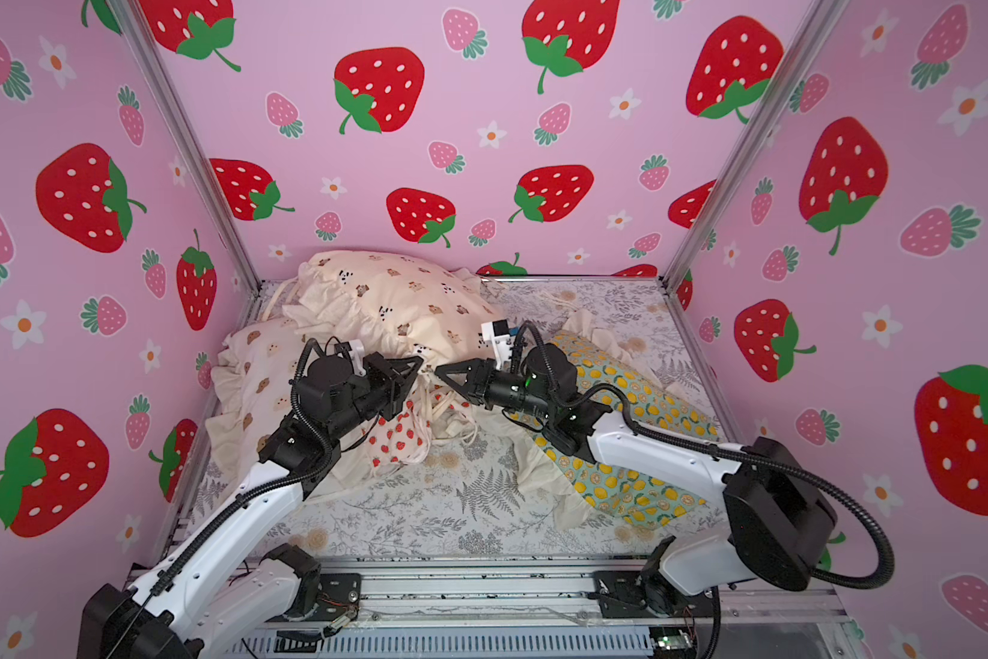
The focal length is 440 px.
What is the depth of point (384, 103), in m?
0.905
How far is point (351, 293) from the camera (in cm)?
90.2
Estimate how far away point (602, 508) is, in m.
0.797
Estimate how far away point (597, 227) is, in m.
1.164
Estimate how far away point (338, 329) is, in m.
0.912
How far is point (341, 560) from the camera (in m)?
0.821
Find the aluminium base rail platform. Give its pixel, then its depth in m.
(565, 612), 0.746 m
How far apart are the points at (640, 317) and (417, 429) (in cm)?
67.5
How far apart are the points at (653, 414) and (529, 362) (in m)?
0.386
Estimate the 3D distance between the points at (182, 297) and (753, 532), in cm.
102.9
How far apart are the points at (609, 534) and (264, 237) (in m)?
1.045
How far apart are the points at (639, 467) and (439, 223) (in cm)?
78.4
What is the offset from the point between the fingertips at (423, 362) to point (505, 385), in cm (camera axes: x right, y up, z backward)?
13.1, -3.2, 5.5
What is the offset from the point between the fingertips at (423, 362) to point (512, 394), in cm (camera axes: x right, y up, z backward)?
14.1, -4.4, 6.1
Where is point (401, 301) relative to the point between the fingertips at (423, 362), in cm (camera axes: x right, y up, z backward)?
-4.7, 10.9, -12.0
